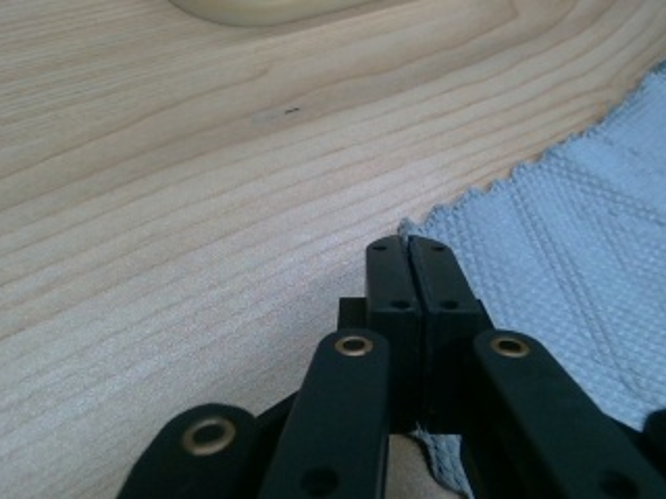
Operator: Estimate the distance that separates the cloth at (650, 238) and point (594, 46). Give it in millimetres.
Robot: 116 millimetres
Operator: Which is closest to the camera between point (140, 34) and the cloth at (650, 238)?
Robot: The cloth at (650, 238)
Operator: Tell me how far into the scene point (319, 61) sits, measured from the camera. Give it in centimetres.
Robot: 16.6 centimetres
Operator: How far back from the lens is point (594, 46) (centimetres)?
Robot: 19.8 centimetres
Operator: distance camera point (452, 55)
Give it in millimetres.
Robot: 180 millimetres
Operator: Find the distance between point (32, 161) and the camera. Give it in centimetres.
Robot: 12.8 centimetres
